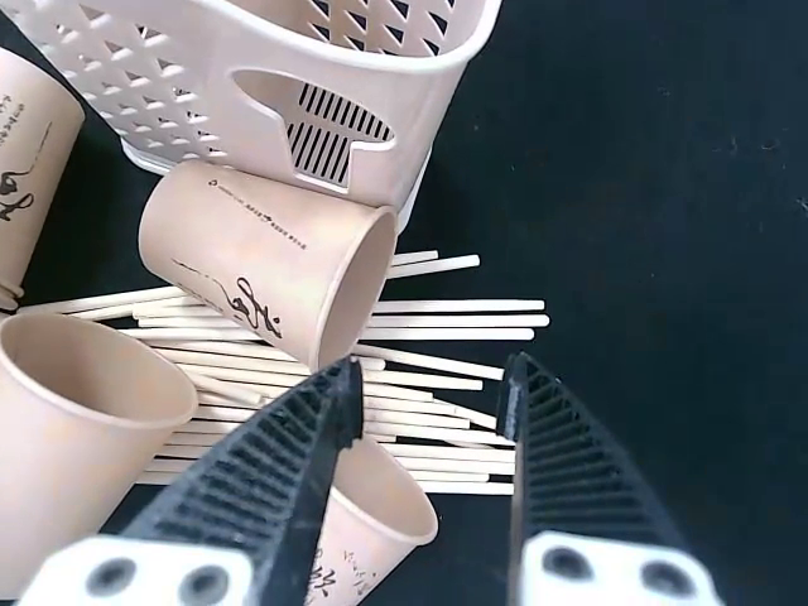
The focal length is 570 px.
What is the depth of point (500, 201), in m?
0.290
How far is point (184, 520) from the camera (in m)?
0.087
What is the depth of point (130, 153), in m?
0.265
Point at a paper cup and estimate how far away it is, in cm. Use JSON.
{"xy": [287, 259], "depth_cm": 20.4}
